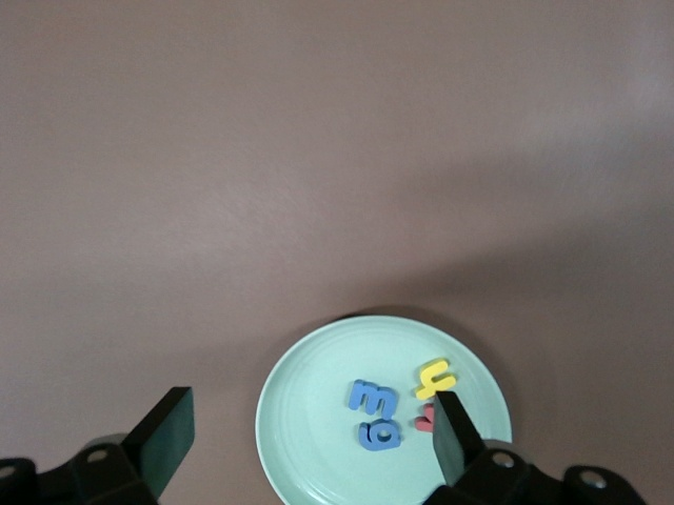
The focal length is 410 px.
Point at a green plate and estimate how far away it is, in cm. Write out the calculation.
Position in the image: (314, 460)
Endpoints: (257, 410), (507, 410)
Size in pixels = 507 - 257 = 250 px
Physical size: about 19.3 cm
Distance from the camera = focal length * physical size / size in pixels = 410 * 19.3 / 250 = 31.7 cm
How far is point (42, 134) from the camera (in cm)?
34.3
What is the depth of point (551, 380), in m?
0.324
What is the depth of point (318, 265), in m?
0.333
